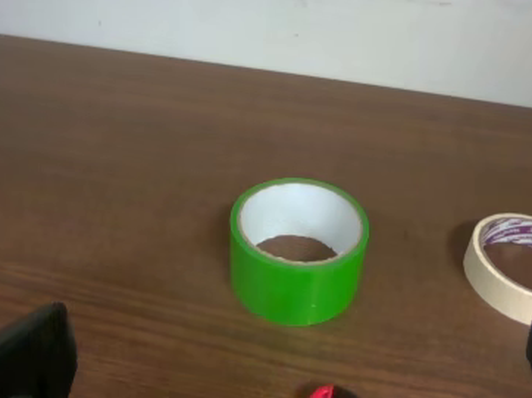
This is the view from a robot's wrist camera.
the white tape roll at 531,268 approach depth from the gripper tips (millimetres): 221
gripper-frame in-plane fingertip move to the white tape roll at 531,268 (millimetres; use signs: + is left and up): -169, -158
